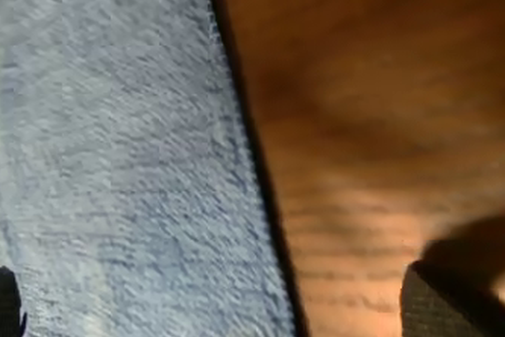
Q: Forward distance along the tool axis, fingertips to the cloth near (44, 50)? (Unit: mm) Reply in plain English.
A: In the pointing direction, the distance still to close between the jaws and the cloth near (44, 50) is 90 mm.
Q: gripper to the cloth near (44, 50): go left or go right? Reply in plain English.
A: From the hand's current position, the cloth near (44, 50) is to the left.
